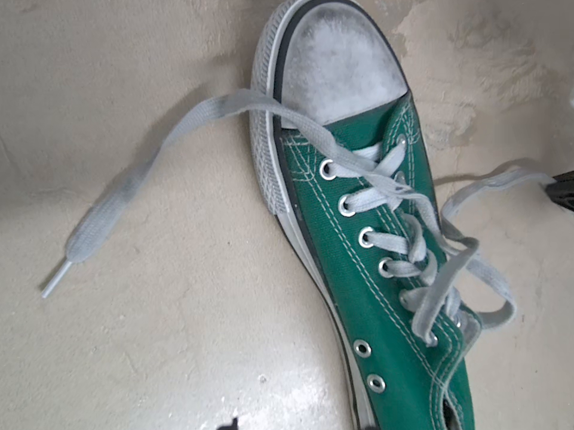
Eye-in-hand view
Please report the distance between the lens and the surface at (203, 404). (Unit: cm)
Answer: Its depth is about 20.2 cm.
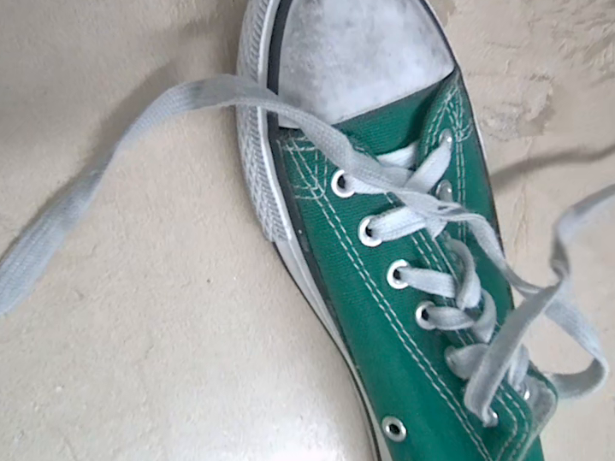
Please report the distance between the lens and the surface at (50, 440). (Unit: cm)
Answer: Its depth is about 19.8 cm.
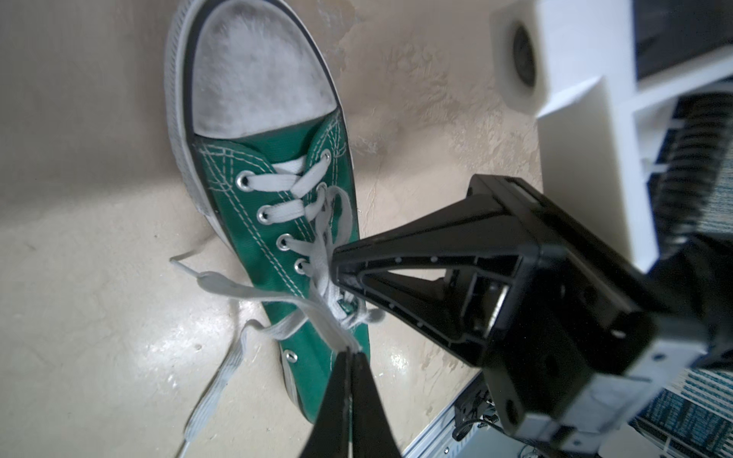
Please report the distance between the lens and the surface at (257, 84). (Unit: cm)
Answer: Its depth is about 10.8 cm.
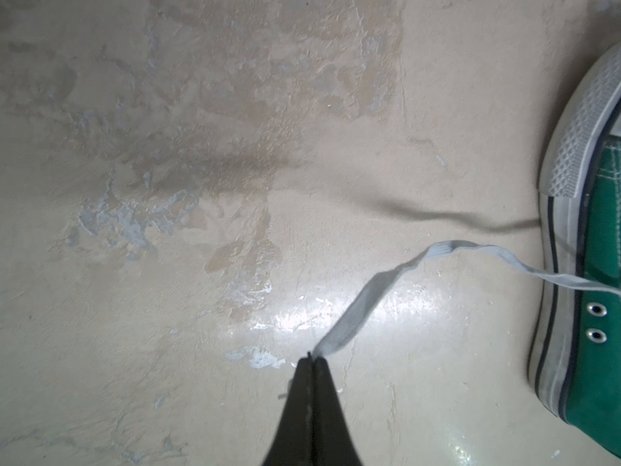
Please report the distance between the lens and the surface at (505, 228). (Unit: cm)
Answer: Its depth is about 18.9 cm.
